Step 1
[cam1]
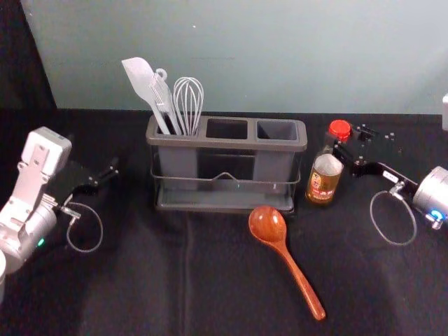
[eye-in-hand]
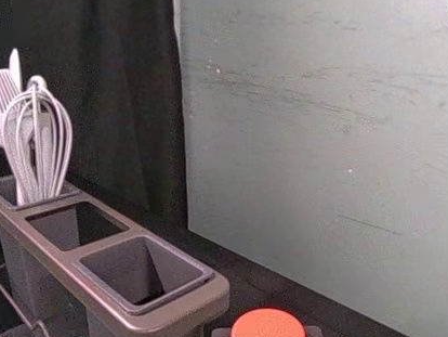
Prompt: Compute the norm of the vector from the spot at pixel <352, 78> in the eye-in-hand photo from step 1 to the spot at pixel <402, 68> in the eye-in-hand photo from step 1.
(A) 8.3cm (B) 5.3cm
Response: A

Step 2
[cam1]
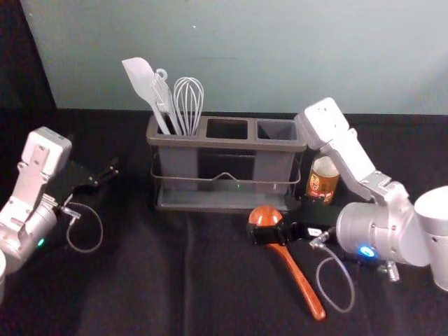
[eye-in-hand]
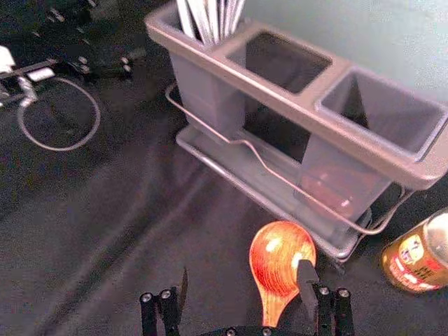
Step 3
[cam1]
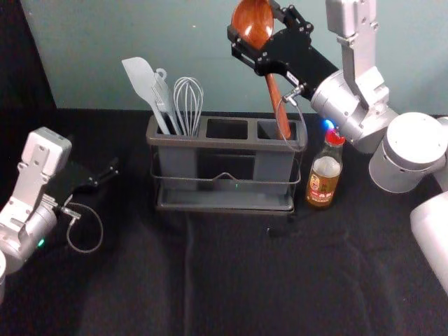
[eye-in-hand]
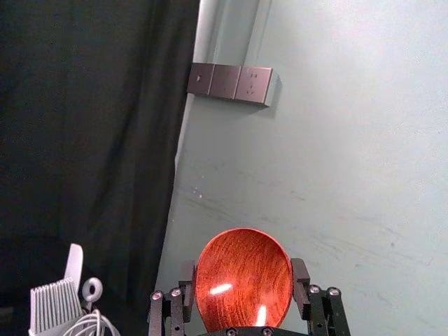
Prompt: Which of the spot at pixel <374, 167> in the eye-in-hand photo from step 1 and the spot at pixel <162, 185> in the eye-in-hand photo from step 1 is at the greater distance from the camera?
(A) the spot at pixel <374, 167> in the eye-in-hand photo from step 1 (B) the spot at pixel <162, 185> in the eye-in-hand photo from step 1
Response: B

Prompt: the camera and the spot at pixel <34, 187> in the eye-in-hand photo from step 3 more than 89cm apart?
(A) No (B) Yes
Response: A

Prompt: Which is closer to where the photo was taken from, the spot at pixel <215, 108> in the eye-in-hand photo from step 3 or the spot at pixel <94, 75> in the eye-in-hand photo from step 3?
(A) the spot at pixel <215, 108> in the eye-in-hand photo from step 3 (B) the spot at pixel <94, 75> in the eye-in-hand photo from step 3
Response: B

